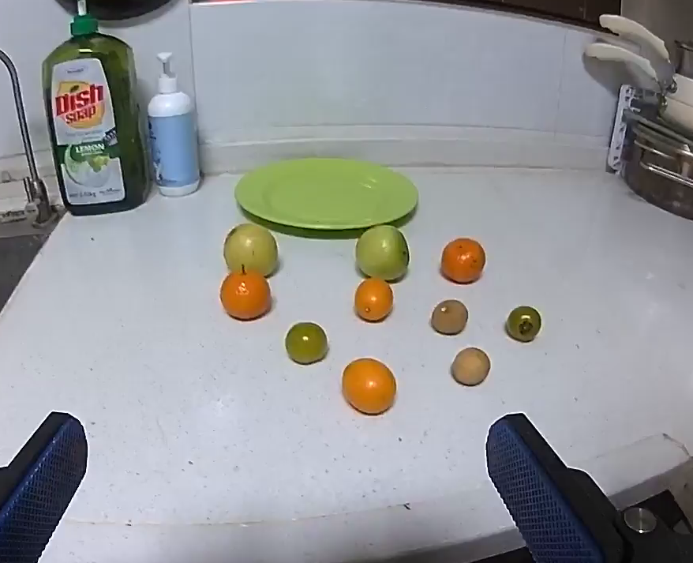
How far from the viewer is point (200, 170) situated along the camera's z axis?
660 mm

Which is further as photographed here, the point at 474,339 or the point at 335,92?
the point at 335,92

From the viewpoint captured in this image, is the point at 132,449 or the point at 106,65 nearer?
the point at 132,449

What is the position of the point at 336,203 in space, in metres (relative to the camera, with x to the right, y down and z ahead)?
(-0.011, -0.094, 0.580)

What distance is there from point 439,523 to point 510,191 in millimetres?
531

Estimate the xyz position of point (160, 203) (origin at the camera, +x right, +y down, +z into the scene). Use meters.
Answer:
(-0.236, -0.101, 0.580)

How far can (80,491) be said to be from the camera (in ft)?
0.755

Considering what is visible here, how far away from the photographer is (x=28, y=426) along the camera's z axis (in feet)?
0.861

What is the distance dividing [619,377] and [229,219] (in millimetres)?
435

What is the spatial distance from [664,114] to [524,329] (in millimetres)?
571

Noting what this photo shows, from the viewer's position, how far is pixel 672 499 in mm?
269

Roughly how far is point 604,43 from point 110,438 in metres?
0.891

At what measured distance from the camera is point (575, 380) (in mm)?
337

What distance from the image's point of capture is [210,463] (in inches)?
10.33

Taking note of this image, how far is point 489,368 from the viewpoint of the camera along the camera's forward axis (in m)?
0.329

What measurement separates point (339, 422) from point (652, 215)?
62.2cm

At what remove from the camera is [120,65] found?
0.471 meters

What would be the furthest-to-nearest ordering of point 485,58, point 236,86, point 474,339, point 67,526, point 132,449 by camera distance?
1. point 485,58
2. point 236,86
3. point 474,339
4. point 132,449
5. point 67,526

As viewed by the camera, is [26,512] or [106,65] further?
[106,65]

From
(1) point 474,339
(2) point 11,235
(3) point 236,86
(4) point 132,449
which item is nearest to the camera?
(4) point 132,449

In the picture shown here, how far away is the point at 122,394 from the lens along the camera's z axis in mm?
301

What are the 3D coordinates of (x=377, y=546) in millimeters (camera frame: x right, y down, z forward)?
(20, 137, 225)

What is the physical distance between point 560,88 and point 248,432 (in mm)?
736
